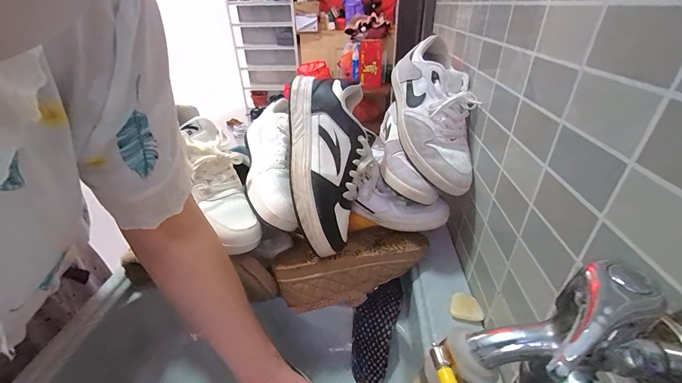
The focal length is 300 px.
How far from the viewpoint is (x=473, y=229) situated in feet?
1.424

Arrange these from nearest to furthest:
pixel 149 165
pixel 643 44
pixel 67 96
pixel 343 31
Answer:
pixel 643 44
pixel 67 96
pixel 149 165
pixel 343 31

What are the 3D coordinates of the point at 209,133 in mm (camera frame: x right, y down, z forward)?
(-204, -91, 463)

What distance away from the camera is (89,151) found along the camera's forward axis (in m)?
0.233

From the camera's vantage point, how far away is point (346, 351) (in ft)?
1.646

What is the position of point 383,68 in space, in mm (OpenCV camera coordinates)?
(336, -970, 2346)

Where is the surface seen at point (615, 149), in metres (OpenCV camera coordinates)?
(0.178, -0.027, 0.193)

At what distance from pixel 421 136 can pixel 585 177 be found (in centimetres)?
23.5

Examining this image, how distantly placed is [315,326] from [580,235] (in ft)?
1.430

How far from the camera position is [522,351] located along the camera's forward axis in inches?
5.85

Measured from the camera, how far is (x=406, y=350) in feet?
1.512

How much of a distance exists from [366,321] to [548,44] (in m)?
0.435

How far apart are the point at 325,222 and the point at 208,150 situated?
0.205 metres

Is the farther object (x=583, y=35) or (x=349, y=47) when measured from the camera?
(x=349, y=47)

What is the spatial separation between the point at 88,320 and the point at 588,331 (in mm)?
555

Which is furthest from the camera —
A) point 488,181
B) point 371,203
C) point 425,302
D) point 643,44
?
point 371,203

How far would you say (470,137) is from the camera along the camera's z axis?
1.448ft

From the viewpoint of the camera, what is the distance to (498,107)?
0.357 m

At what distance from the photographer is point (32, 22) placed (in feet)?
0.595

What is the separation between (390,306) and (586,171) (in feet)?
1.194

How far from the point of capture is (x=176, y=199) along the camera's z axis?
12.02 inches

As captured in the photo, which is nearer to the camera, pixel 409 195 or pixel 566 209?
pixel 566 209

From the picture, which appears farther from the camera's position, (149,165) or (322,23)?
(322,23)
